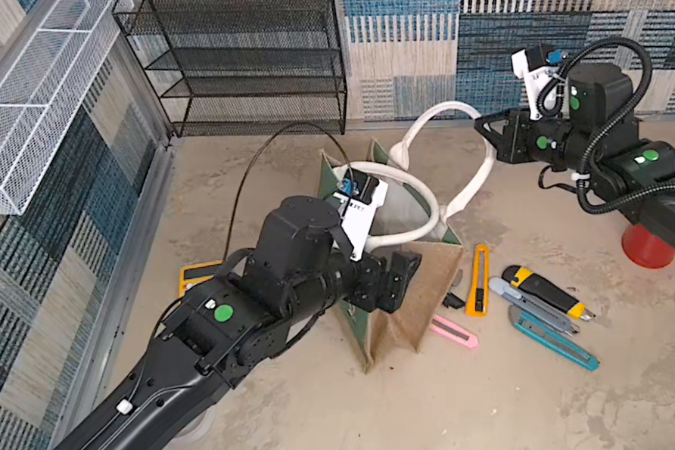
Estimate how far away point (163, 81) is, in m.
1.169
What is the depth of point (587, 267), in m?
1.012
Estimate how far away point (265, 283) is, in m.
0.518
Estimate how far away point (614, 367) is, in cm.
89.7
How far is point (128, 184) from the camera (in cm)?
113.4
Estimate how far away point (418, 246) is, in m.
0.752
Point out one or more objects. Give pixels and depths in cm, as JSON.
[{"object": "white wire mesh tray", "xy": [89, 12], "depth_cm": 93.7}, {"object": "black wire mesh shelf", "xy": [223, 48], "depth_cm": 111.4}]
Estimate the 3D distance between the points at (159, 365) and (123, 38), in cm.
62.6
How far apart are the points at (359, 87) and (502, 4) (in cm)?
33.3
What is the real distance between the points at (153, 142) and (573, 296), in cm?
92.7
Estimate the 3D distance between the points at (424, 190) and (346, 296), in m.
0.246
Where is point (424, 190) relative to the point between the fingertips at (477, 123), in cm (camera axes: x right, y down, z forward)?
-7.3, 9.4, 1.7
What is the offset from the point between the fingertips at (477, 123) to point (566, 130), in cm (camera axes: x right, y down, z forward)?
9.2, 2.0, -11.8
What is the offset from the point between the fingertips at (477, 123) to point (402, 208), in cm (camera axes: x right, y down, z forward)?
-10.5, 12.1, 7.0
